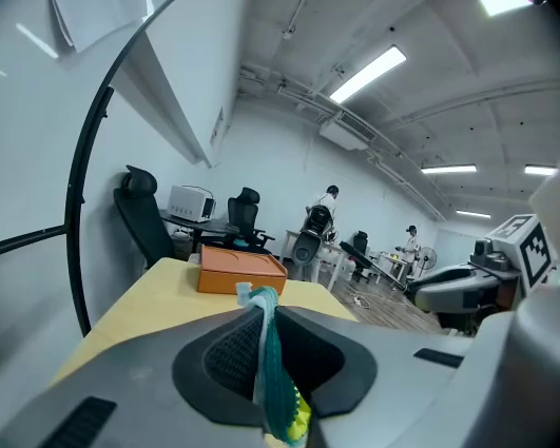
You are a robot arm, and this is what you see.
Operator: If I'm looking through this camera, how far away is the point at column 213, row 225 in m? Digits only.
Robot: 1.33
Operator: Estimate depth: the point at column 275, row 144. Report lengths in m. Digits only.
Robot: 3.01
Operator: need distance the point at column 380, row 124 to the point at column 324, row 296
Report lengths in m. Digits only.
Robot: 3.90
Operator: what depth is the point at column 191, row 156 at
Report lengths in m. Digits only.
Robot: 1.75
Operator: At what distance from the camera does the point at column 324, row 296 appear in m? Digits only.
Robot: 0.52
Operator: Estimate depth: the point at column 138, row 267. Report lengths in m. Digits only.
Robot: 1.00
